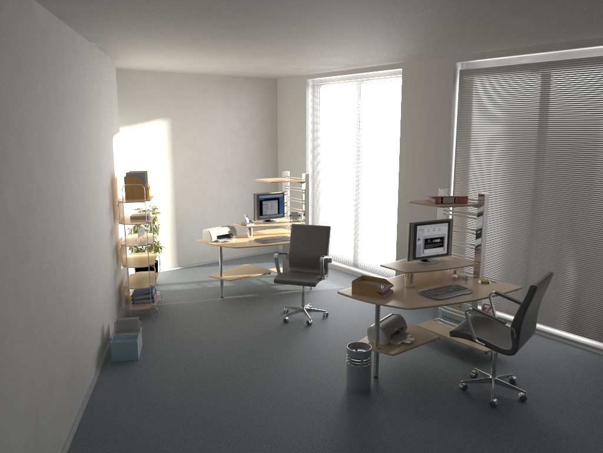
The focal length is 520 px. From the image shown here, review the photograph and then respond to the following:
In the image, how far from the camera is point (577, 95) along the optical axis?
510 centimetres

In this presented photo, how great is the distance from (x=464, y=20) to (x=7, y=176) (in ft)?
10.9

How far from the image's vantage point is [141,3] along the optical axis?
3.41 meters

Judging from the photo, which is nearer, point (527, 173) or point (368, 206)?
point (527, 173)

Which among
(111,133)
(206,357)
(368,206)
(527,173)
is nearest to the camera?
(206,357)

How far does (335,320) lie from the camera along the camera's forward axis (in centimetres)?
603

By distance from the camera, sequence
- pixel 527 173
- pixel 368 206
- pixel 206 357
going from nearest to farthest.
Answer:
pixel 206 357 → pixel 527 173 → pixel 368 206

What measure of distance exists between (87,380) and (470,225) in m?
4.44

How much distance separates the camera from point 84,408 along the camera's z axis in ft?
13.6

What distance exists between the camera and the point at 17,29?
300cm

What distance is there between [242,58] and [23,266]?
3.99 metres

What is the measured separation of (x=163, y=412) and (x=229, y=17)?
10.0 feet

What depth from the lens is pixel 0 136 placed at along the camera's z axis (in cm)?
269

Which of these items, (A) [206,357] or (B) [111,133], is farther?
(B) [111,133]

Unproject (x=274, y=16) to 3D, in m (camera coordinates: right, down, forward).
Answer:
(-0.20, -1.54, 3.82)

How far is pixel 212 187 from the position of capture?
8.43 m

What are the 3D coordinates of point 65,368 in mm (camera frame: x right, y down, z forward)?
(-1691, 1020, 3745)

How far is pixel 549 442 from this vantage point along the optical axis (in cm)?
371

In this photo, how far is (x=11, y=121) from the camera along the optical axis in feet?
9.36

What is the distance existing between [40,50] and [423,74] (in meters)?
4.48

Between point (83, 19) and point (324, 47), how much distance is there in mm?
2361

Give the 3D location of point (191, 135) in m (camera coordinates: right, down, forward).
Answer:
(-1.71, -1.40, 8.07)

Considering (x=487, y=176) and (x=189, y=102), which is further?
(x=189, y=102)
